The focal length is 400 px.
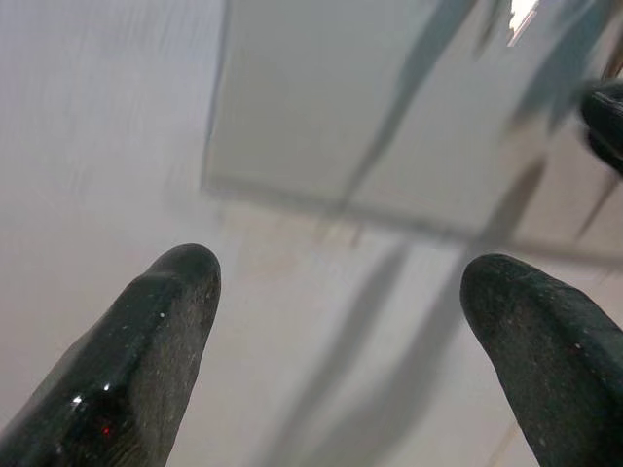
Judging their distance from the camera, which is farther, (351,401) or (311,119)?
(351,401)

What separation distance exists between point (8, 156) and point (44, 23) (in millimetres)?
67

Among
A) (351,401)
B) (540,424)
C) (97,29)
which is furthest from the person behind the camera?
(351,401)

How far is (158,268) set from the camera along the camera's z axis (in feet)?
0.268

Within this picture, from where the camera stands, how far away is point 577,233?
24.3 centimetres

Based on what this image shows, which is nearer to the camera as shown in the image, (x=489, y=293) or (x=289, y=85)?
(x=489, y=293)

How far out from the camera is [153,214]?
0.216 meters

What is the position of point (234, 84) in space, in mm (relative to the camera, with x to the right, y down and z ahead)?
(-39, -71, 189)

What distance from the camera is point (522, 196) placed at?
0.752ft

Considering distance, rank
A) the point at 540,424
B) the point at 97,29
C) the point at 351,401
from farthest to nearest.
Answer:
the point at 351,401
the point at 97,29
the point at 540,424

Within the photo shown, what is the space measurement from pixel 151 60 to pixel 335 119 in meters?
0.090

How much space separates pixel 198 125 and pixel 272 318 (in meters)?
0.129

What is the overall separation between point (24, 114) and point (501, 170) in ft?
0.806

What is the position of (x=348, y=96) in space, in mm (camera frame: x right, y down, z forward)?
(17, -67, 196)

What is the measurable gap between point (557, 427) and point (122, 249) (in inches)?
8.63

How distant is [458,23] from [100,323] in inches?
7.58

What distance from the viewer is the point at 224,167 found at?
20.8 centimetres

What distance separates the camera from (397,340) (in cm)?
27.5

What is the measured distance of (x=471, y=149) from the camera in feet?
0.700

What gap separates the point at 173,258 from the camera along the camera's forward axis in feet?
0.285

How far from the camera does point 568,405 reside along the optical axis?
0.215 ft

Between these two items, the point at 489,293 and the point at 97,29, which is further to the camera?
the point at 97,29

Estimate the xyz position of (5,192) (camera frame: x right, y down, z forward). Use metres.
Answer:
(-0.160, -0.021, 0.202)
